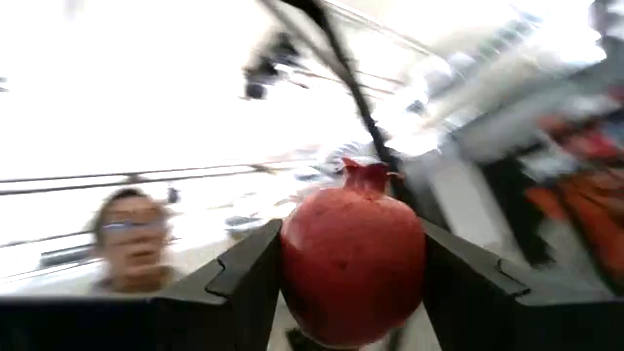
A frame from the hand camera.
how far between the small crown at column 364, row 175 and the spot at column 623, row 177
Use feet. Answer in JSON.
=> {"estimate_ft": 8.1}
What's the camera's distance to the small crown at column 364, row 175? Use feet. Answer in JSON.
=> {"estimate_ft": 0.3}
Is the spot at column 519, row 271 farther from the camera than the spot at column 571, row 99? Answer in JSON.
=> {"estimate": false}
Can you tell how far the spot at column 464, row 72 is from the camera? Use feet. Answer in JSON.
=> {"estimate_ft": 12.8}
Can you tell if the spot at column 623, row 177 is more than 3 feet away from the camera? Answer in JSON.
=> {"estimate": true}
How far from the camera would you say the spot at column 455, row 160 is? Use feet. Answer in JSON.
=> {"estimate_ft": 14.8}
